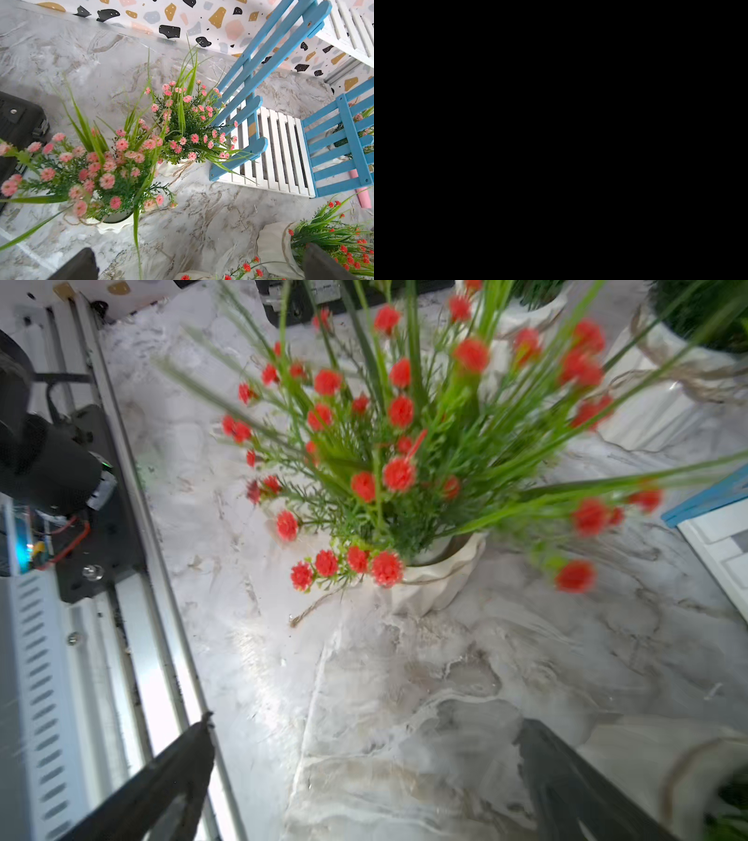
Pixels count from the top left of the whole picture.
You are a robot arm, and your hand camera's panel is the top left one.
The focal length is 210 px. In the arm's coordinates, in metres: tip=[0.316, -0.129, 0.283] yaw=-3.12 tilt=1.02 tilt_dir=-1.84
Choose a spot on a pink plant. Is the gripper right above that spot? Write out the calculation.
Pink plant: pixel (94, 171)
Going straight down, the gripper lands at: (124, 255)
Error right in the picture ≈ -0.057 m
Error up in the picture ≈ 0.060 m
Picture right, in the arm's axes = (cos(yaw), sin(yaw)) = (cos(-3.12), sin(-3.12)) = (-1.000, -0.022)
Picture up, in the arm's axes = (-sin(yaw), cos(yaw)) = (0.022, -1.000)
Move = error right × picture right + error up × picture up = -0.057 × (-1.000, -0.022) + 0.060 × (0.022, -1.000) = (0.058, -0.059) m
Goal = tip + move = (0.316, -0.129) + (0.058, -0.059) = (0.374, -0.188) m
Distance to move = √(0.058² + (-0.059)²) = 0.083 m
Lined up (within 0.02 m)? 0.083 ≥ 0.02, so no
